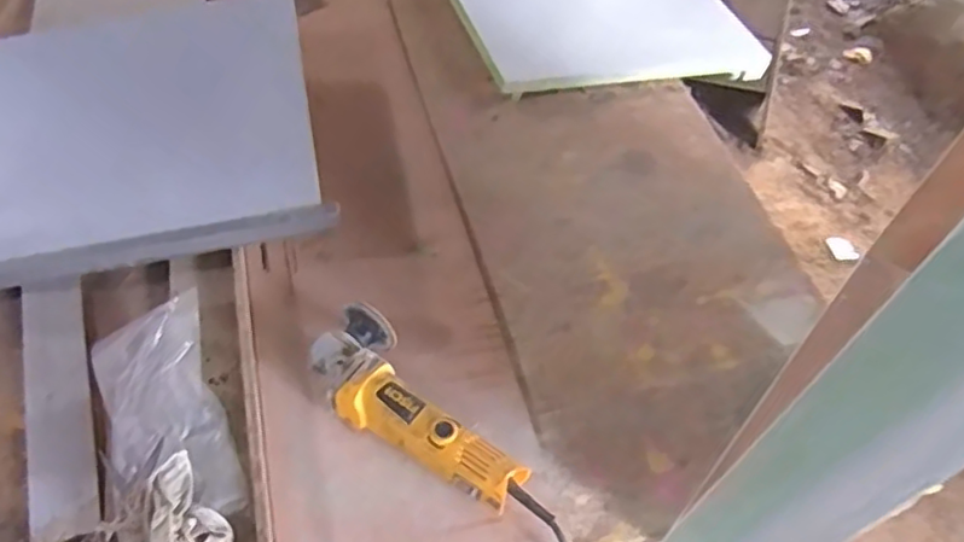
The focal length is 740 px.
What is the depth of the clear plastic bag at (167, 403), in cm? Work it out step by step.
Opposite edges: (169, 299), (226, 517)
Real size ~ 23.8 cm
Size in the image = sqrt((226 - 169)**2 + (517 - 299)**2) = 225 px
Distance = focal length * real size / size in the image = 740 * 23.8 / 225 = 78.3 cm
